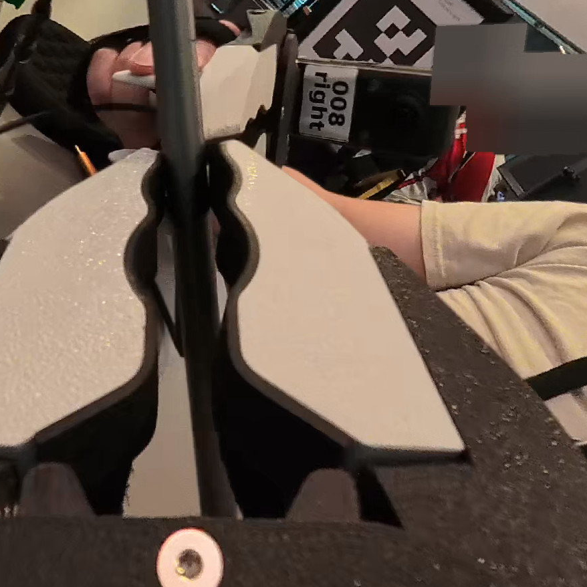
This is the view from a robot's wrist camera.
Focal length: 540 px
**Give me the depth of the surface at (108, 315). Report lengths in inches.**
3.1 in

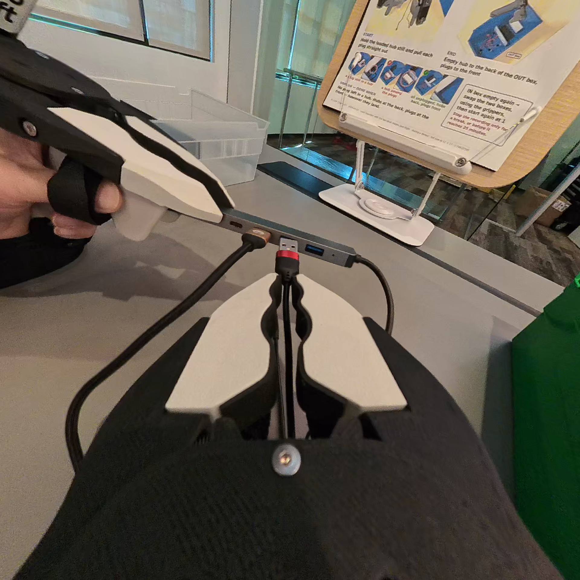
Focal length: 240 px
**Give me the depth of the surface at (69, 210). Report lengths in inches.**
5.5 in

